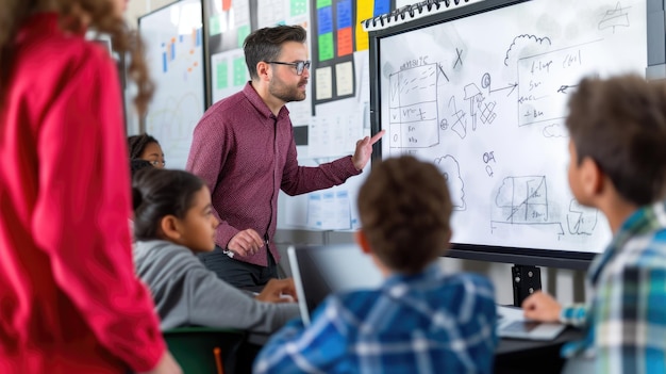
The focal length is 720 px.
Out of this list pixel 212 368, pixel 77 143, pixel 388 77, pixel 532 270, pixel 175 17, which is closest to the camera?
pixel 77 143

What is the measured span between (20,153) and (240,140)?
166cm

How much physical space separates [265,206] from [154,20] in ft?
8.05

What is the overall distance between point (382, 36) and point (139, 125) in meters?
2.87

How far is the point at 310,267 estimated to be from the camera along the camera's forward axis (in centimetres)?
150

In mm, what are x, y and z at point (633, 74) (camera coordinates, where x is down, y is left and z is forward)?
(-187, -499, 1191)

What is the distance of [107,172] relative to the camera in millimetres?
1014

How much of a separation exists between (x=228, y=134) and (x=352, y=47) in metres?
0.72

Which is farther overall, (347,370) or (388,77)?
(388,77)

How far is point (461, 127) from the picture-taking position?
2256 mm

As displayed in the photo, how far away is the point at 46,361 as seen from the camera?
1.04 metres

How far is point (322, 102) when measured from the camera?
323cm

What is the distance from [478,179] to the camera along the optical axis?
2209 mm

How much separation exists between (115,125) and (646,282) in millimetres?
791

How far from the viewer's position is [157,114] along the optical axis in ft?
15.6

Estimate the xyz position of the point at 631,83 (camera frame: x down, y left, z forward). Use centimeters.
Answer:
(-16, -47, 113)

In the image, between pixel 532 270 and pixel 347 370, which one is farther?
pixel 532 270

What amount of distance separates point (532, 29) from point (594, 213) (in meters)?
0.55

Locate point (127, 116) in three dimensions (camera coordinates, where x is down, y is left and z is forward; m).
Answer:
(-0.49, 1.44, 5.03)

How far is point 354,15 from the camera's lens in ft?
9.78

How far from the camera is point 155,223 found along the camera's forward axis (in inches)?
67.1

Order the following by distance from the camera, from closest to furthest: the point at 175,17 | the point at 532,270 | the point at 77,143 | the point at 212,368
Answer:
the point at 77,143 < the point at 212,368 < the point at 532,270 < the point at 175,17

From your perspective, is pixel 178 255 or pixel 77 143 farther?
pixel 178 255
